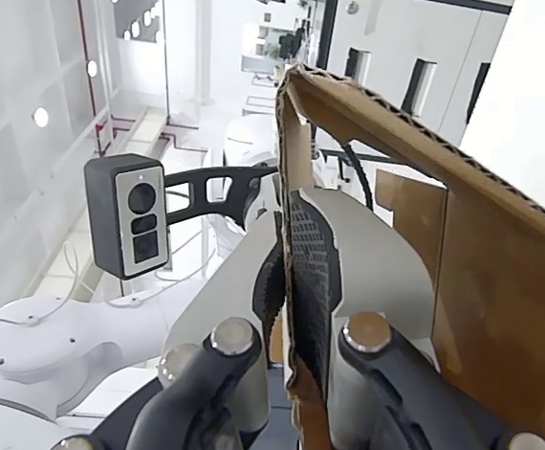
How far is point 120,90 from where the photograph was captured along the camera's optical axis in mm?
7167

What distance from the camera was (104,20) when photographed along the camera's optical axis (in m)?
6.549

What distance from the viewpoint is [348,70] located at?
85.9cm

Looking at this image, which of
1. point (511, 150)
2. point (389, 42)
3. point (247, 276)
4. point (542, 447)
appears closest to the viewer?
point (542, 447)

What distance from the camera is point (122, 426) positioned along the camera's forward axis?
0.081 m

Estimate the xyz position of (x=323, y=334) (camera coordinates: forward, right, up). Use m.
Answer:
(0.102, 0.011, -0.025)

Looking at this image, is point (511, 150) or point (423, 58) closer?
point (511, 150)

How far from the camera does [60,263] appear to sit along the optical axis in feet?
20.063

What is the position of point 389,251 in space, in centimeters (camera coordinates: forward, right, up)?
(9.9, 2.5, -0.6)

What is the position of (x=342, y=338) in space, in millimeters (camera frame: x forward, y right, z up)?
(83, 12, -21)

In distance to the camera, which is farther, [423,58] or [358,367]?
[423,58]

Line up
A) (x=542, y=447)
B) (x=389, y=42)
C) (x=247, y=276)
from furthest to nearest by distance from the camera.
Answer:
1. (x=389, y=42)
2. (x=247, y=276)
3. (x=542, y=447)

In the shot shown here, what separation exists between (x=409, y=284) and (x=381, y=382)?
0.024 m

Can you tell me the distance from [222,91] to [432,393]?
23.115 ft

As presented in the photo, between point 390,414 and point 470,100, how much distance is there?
902 mm

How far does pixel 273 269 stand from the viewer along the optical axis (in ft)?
0.367

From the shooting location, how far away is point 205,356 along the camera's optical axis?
3.31 inches

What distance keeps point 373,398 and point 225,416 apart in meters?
0.026

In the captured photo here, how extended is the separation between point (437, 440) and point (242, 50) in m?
6.798

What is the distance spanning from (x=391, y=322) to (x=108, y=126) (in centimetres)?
777.2

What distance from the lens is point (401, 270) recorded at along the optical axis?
95 mm

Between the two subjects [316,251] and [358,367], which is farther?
[316,251]

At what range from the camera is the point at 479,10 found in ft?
2.491
